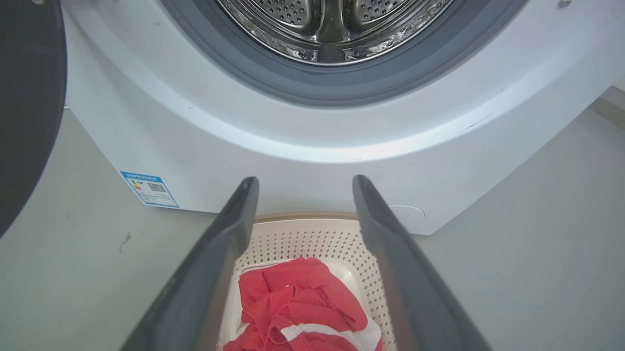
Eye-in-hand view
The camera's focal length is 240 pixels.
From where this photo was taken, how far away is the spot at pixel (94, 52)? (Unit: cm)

23.6cm.

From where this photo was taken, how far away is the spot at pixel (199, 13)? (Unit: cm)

22.6cm.

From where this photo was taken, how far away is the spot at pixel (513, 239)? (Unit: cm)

57.8cm.

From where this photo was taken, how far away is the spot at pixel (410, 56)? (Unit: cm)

26.8cm.

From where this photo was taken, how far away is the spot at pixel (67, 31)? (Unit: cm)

21.9cm.

